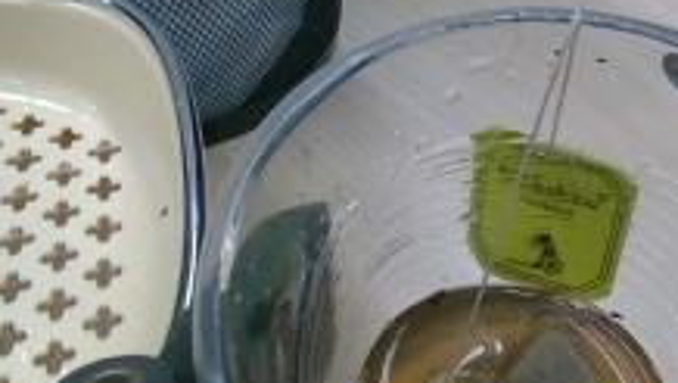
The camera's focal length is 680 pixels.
Checking: how far is the spot at pixel 23,42 from my camera right now?
=> 7.6 inches
Which is at less depth: the spot at pixel 318,32 or the spot at pixel 82,23?
=> the spot at pixel 82,23
How far is it from the spot at pixel 91,1 over to the spot at pixel 178,138?
=> 2.1 inches
